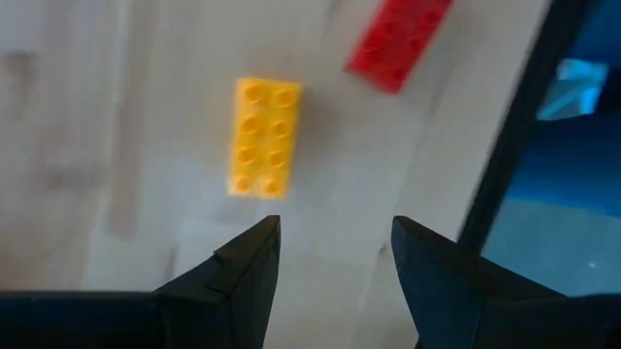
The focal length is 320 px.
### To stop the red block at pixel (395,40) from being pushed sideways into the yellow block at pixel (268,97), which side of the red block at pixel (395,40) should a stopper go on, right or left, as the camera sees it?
left

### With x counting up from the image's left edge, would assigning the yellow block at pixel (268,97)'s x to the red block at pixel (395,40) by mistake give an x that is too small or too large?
too small

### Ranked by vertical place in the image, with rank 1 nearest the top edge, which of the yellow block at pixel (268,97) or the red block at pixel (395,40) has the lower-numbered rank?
the red block

